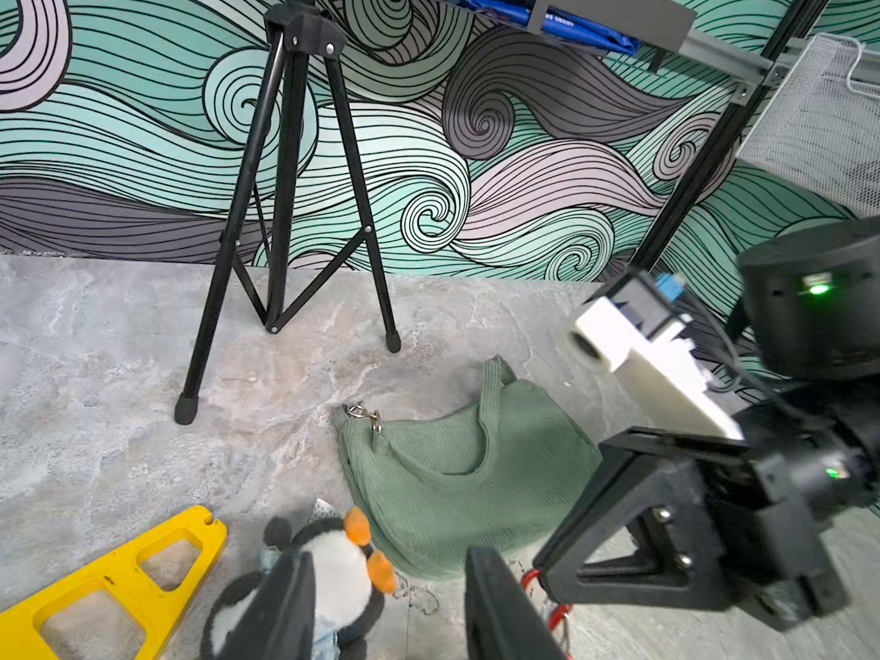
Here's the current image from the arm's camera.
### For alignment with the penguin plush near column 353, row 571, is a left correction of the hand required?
Yes

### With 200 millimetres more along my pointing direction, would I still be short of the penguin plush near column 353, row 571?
No

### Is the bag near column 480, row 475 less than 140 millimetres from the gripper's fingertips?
No

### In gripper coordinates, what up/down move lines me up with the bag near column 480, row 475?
Down: 217 millimetres

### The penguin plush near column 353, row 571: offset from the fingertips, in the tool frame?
Left: 22 millimetres; down: 153 millimetres; forward: 106 millimetres

